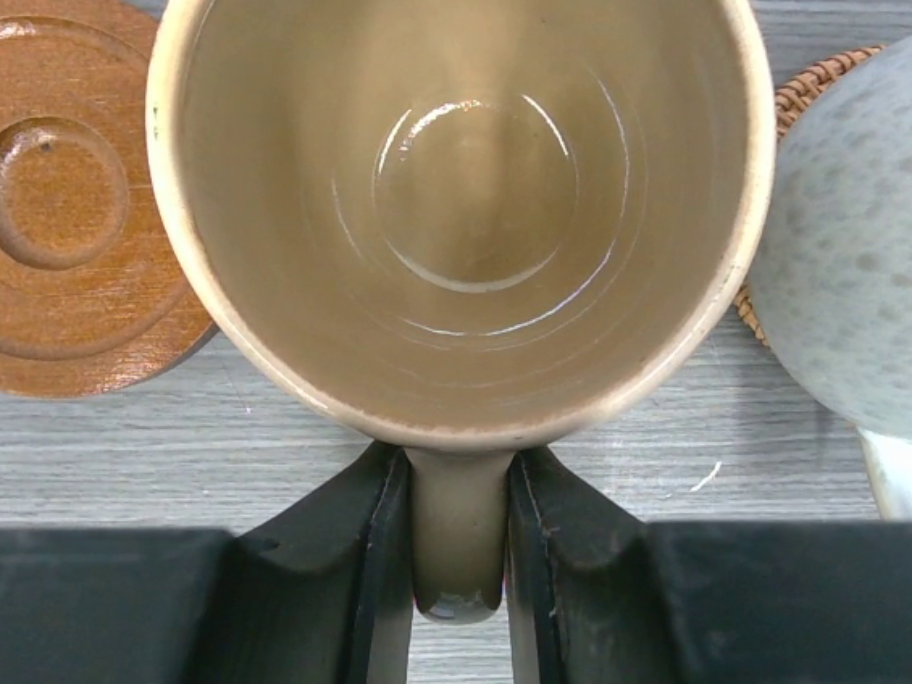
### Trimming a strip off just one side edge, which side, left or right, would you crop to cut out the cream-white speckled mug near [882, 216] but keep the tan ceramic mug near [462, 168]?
right

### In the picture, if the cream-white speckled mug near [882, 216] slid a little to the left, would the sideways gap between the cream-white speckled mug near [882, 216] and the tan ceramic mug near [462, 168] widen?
no

